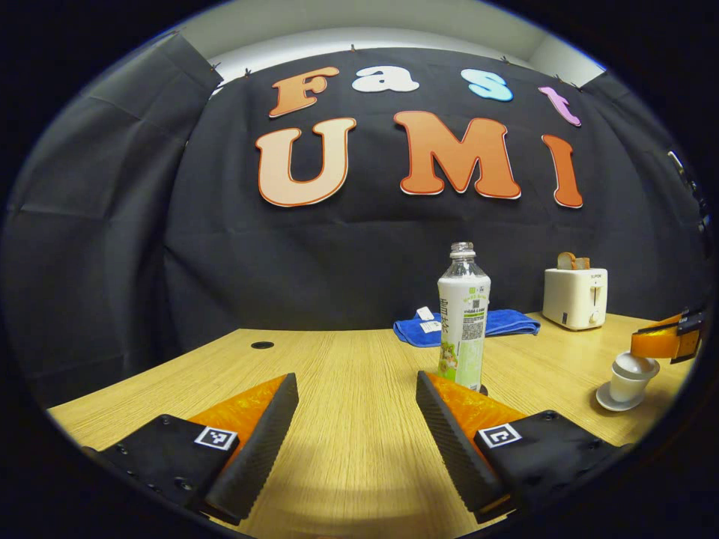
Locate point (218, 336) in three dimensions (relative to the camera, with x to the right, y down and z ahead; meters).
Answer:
(-0.449, 0.241, 0.642)

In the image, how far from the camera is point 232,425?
76mm

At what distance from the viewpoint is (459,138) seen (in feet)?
2.004

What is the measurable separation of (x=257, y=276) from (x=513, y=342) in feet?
2.287

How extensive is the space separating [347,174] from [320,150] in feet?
0.454

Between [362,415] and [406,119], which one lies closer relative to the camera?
[362,415]

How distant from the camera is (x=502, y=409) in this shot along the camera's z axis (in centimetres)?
8.6

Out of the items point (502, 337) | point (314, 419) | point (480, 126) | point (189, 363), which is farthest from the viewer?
point (480, 126)

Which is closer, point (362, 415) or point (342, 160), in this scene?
point (362, 415)

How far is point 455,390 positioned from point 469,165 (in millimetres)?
715

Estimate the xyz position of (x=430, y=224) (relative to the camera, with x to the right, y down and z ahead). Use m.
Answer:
(0.201, -0.146, 0.648)

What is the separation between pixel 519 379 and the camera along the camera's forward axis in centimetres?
26.9

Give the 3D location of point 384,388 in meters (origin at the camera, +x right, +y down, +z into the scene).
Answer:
(0.038, 0.201, 0.314)

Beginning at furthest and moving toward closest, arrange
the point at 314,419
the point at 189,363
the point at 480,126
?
the point at 480,126
the point at 189,363
the point at 314,419

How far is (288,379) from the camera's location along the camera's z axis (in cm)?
13.8

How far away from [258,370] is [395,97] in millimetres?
1002

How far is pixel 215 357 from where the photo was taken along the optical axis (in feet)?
1.333

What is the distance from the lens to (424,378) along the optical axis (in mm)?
137

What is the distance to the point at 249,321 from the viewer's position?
660 mm

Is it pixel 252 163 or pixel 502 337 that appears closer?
pixel 502 337

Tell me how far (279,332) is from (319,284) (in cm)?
20.2

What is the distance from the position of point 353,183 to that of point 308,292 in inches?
14.88

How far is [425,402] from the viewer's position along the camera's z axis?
0.121 meters
